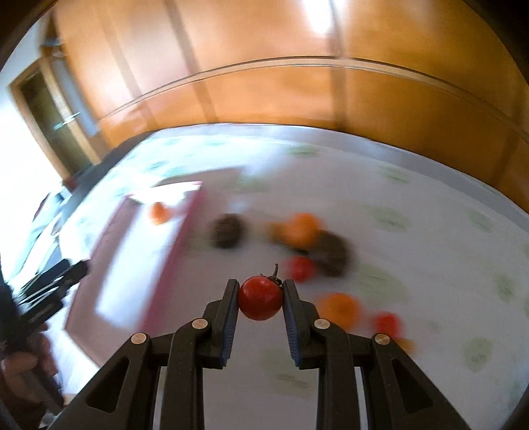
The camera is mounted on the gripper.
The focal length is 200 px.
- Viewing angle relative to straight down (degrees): 42
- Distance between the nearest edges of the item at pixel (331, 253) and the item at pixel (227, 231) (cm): 8.1
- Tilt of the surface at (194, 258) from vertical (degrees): 90
